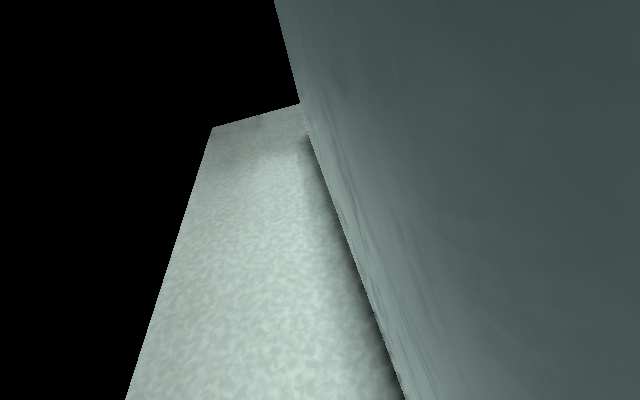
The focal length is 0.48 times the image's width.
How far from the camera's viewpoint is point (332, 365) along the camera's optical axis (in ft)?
5.007

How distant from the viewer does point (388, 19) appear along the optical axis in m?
0.368

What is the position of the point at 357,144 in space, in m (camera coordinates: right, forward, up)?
(0.092, 0.784, 0.137)

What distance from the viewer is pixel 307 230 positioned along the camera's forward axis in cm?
238.2

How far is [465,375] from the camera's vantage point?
0.454 meters

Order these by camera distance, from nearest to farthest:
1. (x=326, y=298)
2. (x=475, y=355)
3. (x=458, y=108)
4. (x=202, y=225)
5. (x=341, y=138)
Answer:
(x=458, y=108) → (x=475, y=355) → (x=341, y=138) → (x=326, y=298) → (x=202, y=225)

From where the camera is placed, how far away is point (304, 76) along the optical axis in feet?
6.071

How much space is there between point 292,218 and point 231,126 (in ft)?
8.880

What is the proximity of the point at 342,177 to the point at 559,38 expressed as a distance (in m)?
1.182

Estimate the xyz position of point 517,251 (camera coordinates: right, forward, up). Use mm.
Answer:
(151, 244, -39)

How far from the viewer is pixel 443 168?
1.095ft

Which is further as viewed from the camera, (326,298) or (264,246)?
(264,246)

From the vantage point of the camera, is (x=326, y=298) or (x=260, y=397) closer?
(x=260, y=397)

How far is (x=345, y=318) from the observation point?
171.5cm

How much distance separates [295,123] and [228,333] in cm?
300.7

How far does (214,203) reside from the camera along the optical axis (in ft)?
9.846

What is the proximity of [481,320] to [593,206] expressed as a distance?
0.223 meters

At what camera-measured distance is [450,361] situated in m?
0.509

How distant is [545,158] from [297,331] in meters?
1.712

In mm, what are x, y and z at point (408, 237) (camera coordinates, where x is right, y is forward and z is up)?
(153, 552, -65)

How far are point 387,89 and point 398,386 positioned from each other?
54.20 inches

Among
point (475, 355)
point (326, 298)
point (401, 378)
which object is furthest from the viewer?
point (326, 298)
